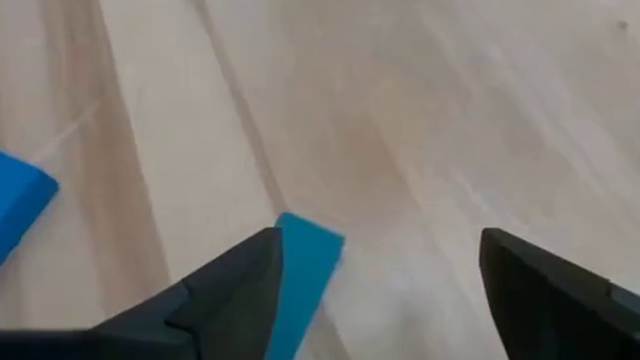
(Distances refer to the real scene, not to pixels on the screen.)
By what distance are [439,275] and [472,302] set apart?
0.014 meters

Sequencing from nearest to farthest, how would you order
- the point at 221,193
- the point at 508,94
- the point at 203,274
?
the point at 203,274 < the point at 221,193 < the point at 508,94

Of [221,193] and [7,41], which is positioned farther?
[7,41]

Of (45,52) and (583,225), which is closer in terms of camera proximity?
(583,225)

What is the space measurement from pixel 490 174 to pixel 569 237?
0.123 feet

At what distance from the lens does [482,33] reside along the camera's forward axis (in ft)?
0.662

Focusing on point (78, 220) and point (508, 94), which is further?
point (508, 94)

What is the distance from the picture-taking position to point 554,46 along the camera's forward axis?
0.652ft

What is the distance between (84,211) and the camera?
0.534 ft

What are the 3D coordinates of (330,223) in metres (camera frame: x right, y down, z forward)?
(0.004, 0.016, 0.162)

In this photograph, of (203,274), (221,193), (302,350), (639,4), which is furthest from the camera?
(639,4)

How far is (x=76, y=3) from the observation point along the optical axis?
20.5 centimetres

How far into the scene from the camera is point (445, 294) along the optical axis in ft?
0.497

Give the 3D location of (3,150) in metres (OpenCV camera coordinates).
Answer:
(-0.123, -0.012, 0.173)

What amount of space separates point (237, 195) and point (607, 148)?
15.5 centimetres

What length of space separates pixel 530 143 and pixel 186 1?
0.557 feet

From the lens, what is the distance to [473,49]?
7.77 inches

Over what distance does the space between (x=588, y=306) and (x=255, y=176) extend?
0.412ft

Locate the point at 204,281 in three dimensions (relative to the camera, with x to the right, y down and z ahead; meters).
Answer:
(-0.020, 0.017, 0.076)

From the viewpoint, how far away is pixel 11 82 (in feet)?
0.610

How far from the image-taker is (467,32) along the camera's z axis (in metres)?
0.201

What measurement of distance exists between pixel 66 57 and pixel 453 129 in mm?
170

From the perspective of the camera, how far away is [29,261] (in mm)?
155
